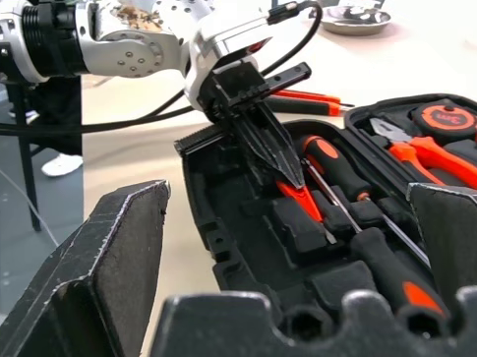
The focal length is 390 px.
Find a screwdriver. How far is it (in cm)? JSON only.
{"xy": [400, 284], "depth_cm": 20.7}
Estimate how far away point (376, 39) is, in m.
0.637
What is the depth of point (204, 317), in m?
0.047
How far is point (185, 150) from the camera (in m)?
0.297
